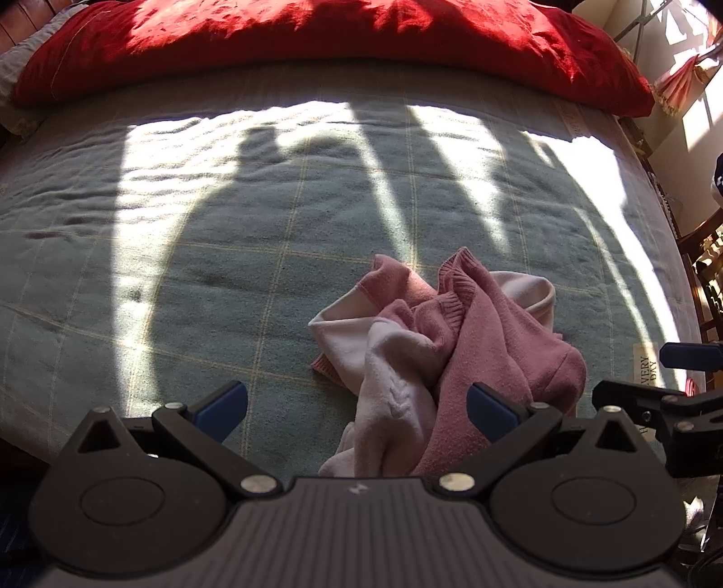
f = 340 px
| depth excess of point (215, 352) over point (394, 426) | 110 millimetres |
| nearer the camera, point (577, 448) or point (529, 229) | point (577, 448) |
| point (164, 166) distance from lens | 457 millimetres |
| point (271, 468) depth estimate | 313 millimetres |
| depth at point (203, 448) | 71 millimetres |
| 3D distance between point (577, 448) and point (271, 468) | 318 millimetres |
